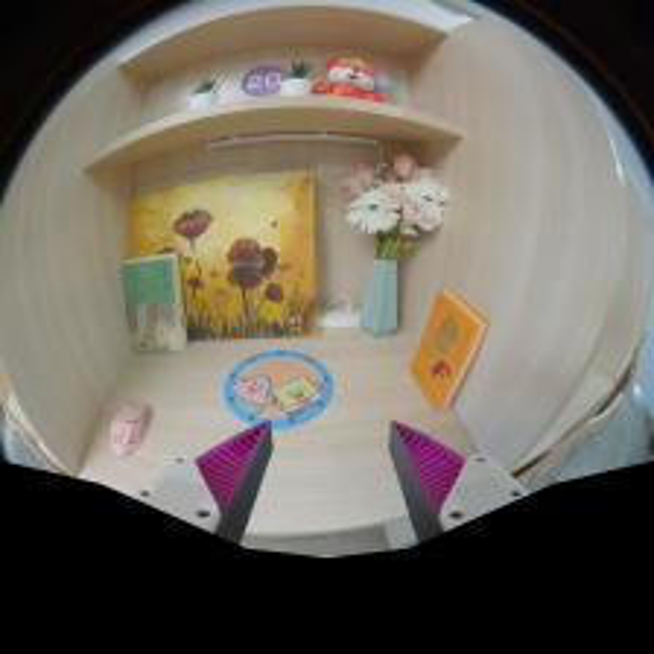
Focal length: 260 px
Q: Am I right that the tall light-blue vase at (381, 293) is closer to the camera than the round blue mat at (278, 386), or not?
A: Nope
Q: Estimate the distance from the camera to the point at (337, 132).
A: About 17.8 in
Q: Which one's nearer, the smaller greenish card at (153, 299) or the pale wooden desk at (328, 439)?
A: The pale wooden desk
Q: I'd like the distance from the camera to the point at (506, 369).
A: About 11.9 in
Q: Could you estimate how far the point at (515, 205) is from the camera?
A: About 9.7 in
